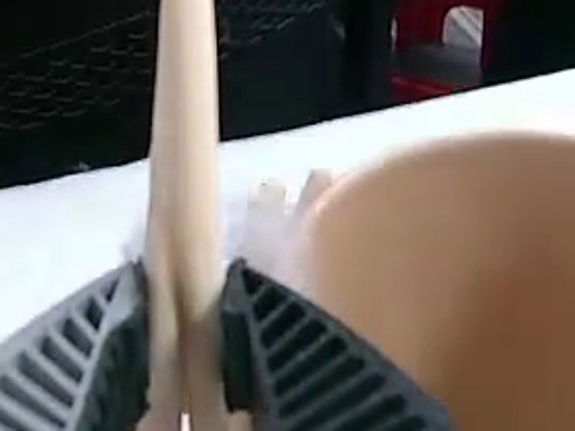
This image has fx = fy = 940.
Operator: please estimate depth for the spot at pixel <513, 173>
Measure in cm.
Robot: around 17 cm
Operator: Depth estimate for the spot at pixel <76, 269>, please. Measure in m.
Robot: around 0.40 m
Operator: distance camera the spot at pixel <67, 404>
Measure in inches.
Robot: around 4 in
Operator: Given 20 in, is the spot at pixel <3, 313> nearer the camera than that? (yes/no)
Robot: yes
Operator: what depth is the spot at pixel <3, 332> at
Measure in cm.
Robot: around 37 cm
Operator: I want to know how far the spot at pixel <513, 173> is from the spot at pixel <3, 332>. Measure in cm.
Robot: around 26 cm
